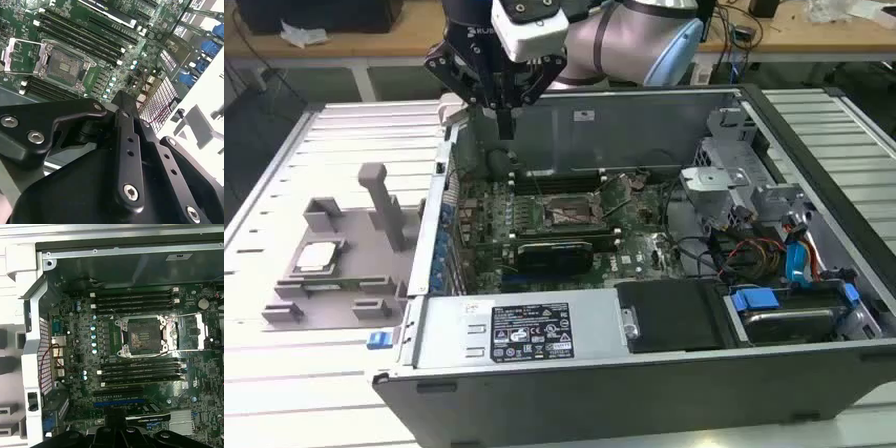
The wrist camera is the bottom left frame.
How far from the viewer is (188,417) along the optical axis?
1.162 feet

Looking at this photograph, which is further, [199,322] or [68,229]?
[68,229]

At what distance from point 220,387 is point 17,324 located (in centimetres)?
39.6

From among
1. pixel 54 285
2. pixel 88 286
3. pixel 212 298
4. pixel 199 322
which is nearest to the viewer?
pixel 54 285

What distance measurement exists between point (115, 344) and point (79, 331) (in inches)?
2.74

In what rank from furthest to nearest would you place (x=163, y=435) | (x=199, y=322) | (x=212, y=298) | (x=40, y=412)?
(x=212, y=298) > (x=199, y=322) > (x=40, y=412) > (x=163, y=435)

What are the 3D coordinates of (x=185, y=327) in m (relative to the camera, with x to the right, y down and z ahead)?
(0.136, -0.016, 0.370)

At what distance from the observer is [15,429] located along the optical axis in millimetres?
341

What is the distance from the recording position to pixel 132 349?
0.357 m

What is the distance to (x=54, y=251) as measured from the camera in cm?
21.1

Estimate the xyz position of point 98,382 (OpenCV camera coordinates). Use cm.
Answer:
(-2.4, 8.5, 35.3)

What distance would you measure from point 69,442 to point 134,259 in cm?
21.0

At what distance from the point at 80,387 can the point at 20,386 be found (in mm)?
112

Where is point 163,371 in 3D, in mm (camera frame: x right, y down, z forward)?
(94, 65, 359)

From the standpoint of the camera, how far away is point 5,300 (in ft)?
1.209

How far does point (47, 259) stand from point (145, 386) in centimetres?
26.3

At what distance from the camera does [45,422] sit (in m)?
0.224

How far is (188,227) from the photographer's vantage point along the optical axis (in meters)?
0.407

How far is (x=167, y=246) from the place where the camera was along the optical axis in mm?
220

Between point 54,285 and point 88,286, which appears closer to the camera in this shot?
point 54,285

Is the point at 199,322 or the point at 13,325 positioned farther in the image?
the point at 13,325

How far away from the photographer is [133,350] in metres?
0.356

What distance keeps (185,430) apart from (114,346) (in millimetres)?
198
